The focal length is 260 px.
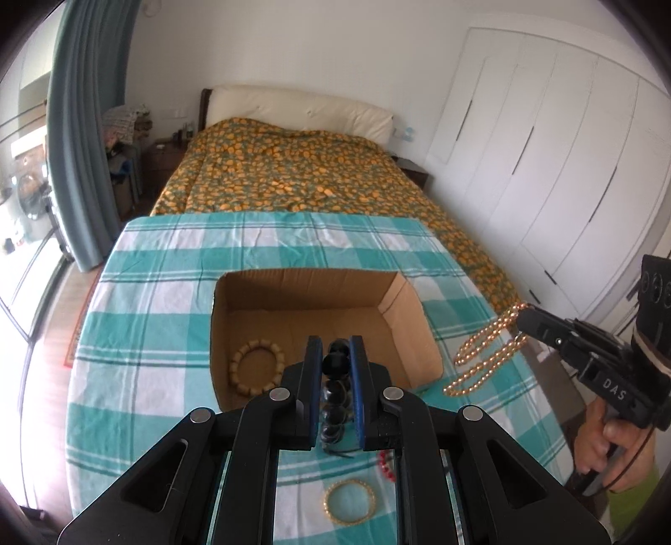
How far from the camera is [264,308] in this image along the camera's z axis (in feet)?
1.36

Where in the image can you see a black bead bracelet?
(333, 364)

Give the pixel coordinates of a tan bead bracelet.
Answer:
(256, 369)

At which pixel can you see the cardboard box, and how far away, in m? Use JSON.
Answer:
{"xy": [402, 302], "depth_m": 0.428}

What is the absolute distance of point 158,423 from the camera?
0.802ft

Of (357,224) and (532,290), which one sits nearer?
(357,224)

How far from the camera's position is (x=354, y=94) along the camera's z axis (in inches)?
78.17

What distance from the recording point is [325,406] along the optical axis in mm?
112

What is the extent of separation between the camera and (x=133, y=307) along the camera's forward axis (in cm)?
35.3

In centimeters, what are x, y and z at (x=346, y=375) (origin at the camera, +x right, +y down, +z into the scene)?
(0.6, 4.5, 11.4)

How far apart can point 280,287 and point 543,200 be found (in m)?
2.07

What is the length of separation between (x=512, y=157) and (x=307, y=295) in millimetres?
2221

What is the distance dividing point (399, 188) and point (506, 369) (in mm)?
1601

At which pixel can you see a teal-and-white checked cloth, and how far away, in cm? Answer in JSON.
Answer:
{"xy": [146, 335], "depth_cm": 32.8}

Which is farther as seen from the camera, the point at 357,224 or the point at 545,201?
the point at 545,201

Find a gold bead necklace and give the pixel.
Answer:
(492,364)

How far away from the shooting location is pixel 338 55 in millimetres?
1666

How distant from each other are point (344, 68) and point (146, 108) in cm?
180.9

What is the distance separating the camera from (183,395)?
285 mm

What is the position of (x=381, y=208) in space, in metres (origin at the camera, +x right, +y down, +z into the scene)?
(0.285, -0.404, 1.465)

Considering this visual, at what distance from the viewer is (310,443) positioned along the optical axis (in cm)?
6.7

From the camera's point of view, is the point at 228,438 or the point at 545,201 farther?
the point at 545,201
